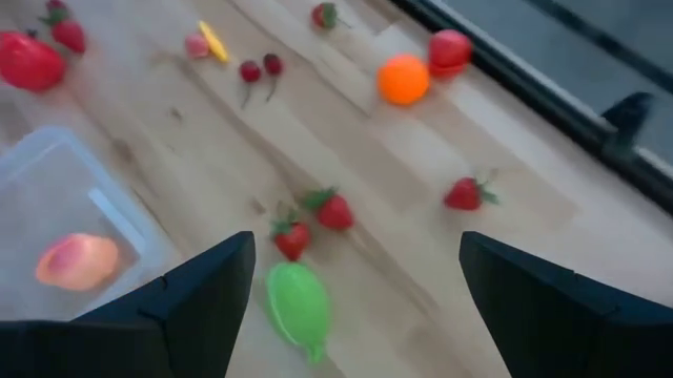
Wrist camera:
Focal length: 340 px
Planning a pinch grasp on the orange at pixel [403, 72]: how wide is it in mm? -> approx. 51 millimeters
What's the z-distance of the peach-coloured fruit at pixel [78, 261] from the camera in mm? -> approx. 285 millimeters
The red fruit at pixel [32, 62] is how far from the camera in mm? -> approx. 360 millimeters
